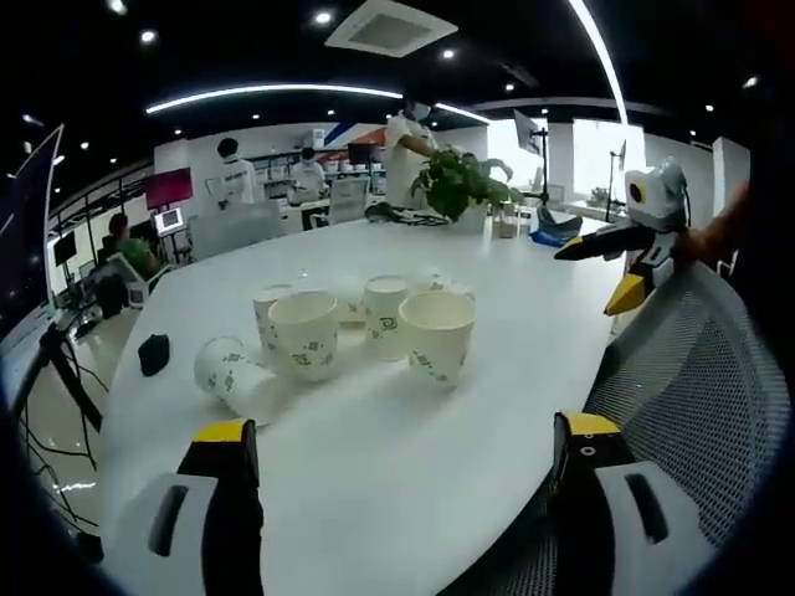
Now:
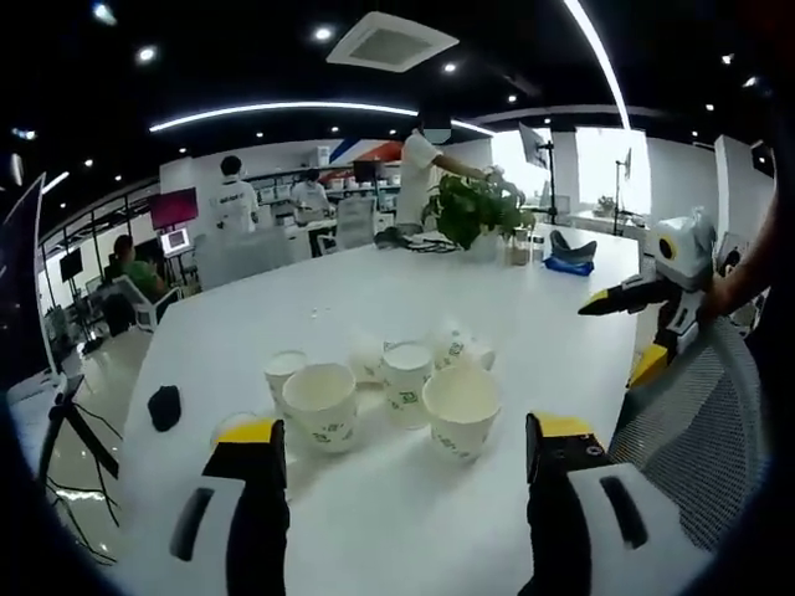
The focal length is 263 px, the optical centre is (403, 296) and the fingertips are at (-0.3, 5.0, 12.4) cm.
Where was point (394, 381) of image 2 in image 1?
[375, 309]
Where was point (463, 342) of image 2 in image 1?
[443, 283]
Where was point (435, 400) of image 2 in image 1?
[411, 313]
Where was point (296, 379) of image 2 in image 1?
[281, 303]
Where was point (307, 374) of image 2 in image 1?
[292, 299]
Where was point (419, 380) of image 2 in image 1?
[398, 305]
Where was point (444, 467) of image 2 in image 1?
[422, 394]
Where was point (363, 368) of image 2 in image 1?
[347, 305]
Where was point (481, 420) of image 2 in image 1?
[455, 328]
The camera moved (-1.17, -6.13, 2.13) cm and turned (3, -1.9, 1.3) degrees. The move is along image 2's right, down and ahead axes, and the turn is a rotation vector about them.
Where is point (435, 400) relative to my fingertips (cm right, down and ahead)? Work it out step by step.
In image 1: (411, 313)
Lens distortion: too large to triangulate
Estimated depth ≈ 21.7 cm
Right of the camera ≈ 2.8 cm
Down from the camera ≈ 9.1 cm
Offset = (right, down, depth) - fingertips = (2.8, 9.1, 21.7) - (-0.3, 5.0, 12.4) = (3.1, 4.1, 9.3) cm
Between the fingers? no
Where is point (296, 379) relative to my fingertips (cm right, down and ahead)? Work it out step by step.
In image 1: (281, 303)
Lens distortion: too large to triangulate
Estimated depth ≈ 24.6 cm
Right of the camera ≈ -11.0 cm
Down from the camera ≈ 8.5 cm
Offset = (right, down, depth) - fingertips = (-11.0, 8.5, 24.6) - (-0.3, 5.0, 12.4) = (-10.7, 3.5, 12.2) cm
Between the fingers? no
